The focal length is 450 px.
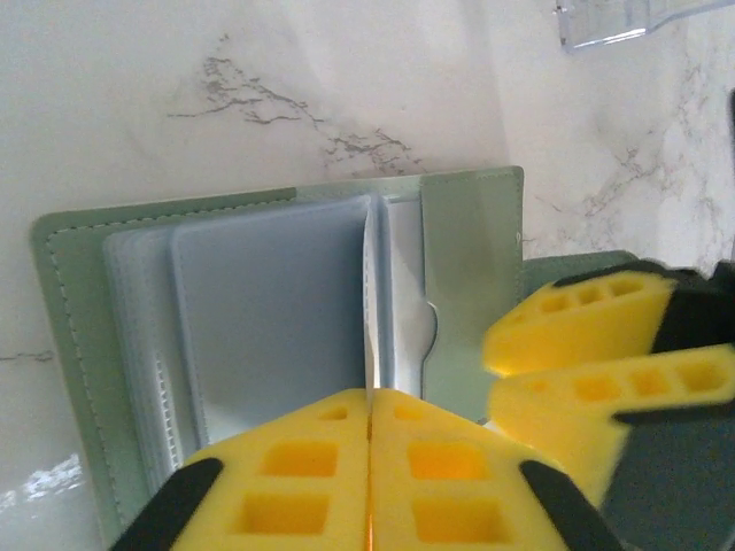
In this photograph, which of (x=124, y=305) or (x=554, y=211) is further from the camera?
(x=554, y=211)

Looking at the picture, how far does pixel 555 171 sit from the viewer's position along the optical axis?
205mm

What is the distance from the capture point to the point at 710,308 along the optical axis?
5.61 inches

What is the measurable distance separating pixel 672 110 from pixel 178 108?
319 millimetres

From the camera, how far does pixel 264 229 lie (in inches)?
3.89

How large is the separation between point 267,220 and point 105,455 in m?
0.062

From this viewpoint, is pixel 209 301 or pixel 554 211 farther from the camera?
pixel 554 211

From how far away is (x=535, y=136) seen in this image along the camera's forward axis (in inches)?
7.48

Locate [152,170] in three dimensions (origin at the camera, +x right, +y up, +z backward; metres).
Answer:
(-0.045, 0.022, -0.095)

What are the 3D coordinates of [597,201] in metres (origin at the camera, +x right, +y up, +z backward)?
(0.125, 0.039, -0.240)

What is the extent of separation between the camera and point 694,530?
111 mm

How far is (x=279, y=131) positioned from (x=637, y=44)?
0.230 meters

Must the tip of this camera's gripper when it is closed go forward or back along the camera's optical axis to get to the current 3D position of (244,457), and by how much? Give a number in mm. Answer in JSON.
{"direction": "back", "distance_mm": 31}

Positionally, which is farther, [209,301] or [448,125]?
[448,125]

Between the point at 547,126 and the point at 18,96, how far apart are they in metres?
0.184

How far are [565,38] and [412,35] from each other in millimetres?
96

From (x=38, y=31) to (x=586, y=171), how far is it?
0.224 meters

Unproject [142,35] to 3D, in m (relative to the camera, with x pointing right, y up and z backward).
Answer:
(-0.045, 0.048, -0.090)

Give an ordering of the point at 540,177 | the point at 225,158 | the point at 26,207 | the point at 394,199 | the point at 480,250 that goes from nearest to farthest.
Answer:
the point at 26,207
the point at 225,158
the point at 394,199
the point at 480,250
the point at 540,177

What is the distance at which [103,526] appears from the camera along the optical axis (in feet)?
0.326

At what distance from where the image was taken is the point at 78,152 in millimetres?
86

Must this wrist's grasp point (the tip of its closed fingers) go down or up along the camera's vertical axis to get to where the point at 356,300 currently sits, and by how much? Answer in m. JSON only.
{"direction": "up", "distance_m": 0.023}

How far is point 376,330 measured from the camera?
0.135 metres

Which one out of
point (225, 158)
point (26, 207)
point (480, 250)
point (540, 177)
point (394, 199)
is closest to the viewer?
point (26, 207)

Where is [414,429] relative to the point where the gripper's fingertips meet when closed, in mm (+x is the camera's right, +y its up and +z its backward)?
(7, 4, 23)

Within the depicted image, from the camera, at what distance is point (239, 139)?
106mm

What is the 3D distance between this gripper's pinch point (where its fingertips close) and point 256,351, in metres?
0.029
